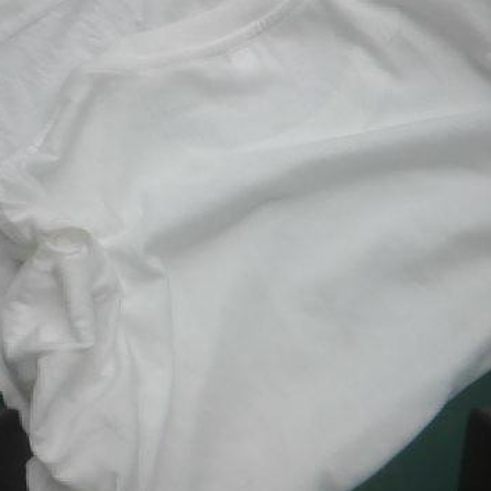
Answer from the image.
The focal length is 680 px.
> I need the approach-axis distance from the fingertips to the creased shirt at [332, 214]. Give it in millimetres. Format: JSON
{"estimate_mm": 261}
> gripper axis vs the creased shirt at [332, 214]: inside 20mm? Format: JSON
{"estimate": false}
